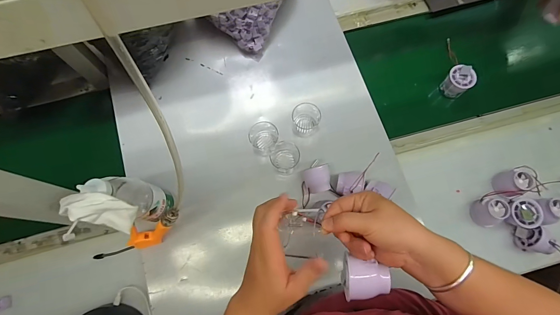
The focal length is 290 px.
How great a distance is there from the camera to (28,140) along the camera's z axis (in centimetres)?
73.0

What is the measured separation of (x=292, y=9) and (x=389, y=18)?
0.255 metres

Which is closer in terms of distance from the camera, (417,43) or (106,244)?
(106,244)

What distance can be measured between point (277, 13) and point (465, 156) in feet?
1.789

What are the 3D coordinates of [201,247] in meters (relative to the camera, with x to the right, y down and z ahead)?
(-0.156, 0.179, 0.589)

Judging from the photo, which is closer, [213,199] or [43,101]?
[213,199]

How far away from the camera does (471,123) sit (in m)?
0.677

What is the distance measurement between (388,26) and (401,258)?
64.4cm

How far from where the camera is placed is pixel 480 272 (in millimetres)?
316

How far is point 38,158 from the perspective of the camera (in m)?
0.743

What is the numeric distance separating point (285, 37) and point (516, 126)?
57.2cm

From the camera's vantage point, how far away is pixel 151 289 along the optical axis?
22.03 inches

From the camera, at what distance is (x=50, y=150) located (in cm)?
75.9

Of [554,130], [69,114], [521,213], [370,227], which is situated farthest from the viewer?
[69,114]

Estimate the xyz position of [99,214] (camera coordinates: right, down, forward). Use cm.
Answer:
(-22.8, 7.3, 37.6)

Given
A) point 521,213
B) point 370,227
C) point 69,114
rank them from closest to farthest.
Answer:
point 370,227 < point 521,213 < point 69,114

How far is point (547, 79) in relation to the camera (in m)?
0.766

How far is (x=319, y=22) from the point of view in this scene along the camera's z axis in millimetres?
708

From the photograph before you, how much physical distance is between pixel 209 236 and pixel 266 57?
1.385 feet

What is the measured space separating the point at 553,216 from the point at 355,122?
42.1 cm

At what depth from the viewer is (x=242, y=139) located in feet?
2.046

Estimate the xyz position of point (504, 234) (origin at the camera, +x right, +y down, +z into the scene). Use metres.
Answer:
(0.469, 0.160, 0.603)

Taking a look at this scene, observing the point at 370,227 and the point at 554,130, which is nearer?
the point at 370,227
